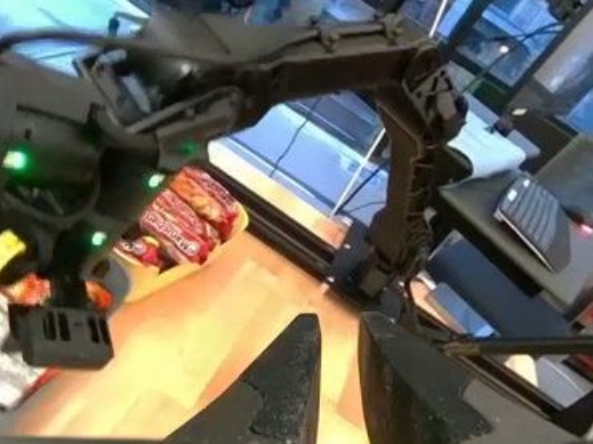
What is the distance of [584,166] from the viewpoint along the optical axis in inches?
80.40

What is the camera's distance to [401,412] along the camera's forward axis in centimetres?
7.4

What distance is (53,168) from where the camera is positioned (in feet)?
0.905

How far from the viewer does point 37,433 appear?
1.364 ft

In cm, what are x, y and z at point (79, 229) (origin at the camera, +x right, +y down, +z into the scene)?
(-13.9, 0.5, 32.7)

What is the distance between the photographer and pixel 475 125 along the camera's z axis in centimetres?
139.0

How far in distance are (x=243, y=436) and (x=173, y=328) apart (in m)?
0.536

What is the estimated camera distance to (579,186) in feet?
6.738

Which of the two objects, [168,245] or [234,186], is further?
[234,186]

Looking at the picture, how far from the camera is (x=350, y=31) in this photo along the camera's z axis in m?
0.393

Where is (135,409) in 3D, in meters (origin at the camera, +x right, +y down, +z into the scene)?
(-0.151, 0.176, 0.473)

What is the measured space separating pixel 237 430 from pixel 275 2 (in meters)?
3.718

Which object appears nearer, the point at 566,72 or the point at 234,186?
the point at 234,186

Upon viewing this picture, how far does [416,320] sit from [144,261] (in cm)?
44.1

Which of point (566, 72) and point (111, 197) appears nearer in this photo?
point (111, 197)

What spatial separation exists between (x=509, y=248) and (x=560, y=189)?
1150 millimetres

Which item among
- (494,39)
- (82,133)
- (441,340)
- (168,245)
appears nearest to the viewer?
(82,133)

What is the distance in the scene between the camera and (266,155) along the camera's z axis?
9.687 feet

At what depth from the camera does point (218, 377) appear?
1.800ft

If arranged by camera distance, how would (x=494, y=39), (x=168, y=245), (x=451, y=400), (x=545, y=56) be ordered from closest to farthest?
(x=451, y=400) → (x=168, y=245) → (x=545, y=56) → (x=494, y=39)

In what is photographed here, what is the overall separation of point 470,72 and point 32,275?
3395mm

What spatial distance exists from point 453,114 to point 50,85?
349mm

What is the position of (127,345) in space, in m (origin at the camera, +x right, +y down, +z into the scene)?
(-0.174, 0.127, 0.520)
